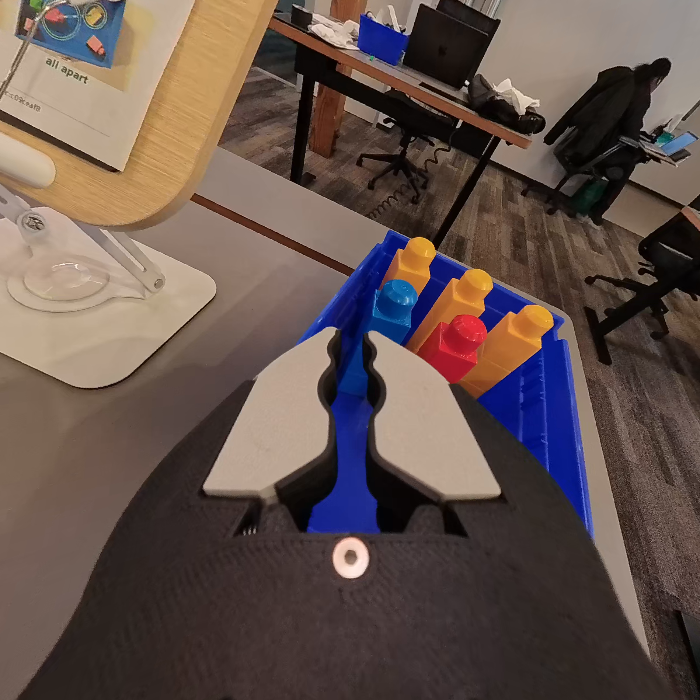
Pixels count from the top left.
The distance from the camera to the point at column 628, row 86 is 2.58 meters.
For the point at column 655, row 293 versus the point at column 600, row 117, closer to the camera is the point at column 655, row 293.
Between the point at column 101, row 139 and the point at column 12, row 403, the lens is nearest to the point at column 101, row 139.
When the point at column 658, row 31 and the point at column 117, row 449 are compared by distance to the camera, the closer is the point at column 117, row 449.
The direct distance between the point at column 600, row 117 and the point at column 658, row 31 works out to 0.92 meters.
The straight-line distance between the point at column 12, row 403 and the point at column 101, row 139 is 0.21 meters.
